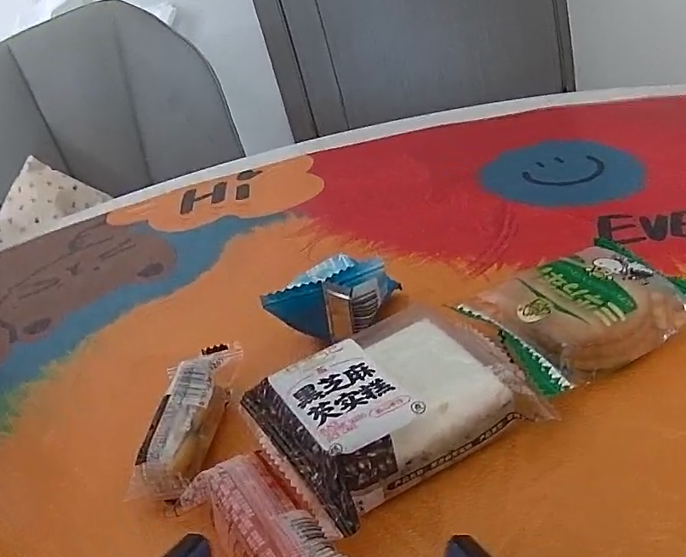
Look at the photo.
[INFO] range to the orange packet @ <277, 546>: 148 millimetres
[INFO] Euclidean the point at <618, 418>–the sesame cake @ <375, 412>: 80 millimetres
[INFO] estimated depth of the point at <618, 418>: 184 millimetres
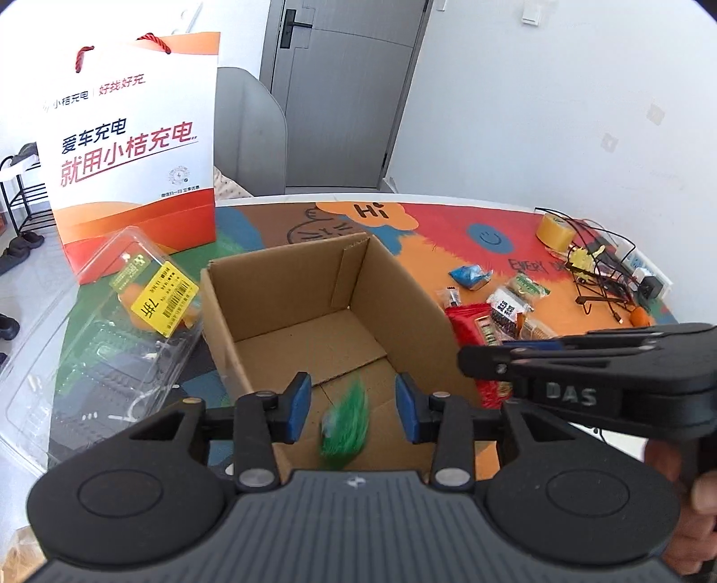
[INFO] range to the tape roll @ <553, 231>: 575 millimetres
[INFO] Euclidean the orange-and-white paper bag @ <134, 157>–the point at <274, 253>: 196 millimetres
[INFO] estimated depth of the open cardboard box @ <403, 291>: 278 millimetres
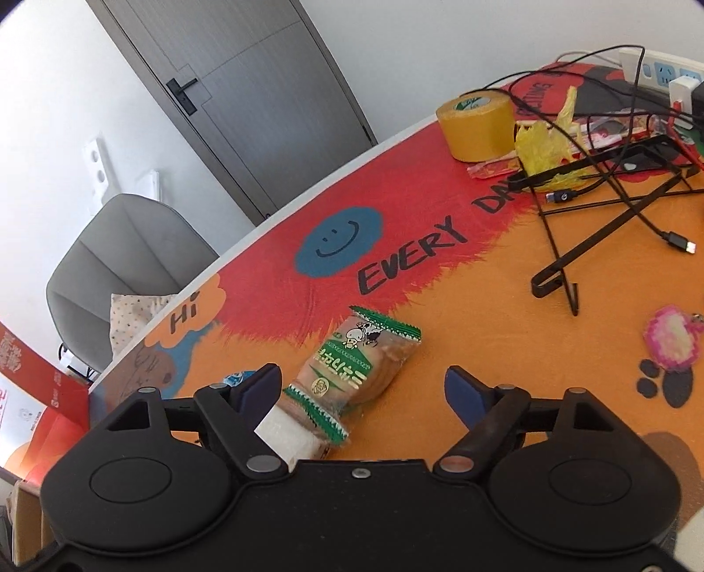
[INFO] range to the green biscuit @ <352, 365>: 185 millimetres
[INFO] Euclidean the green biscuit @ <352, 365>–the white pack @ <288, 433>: 55 millimetres
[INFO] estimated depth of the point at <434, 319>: 207 millimetres
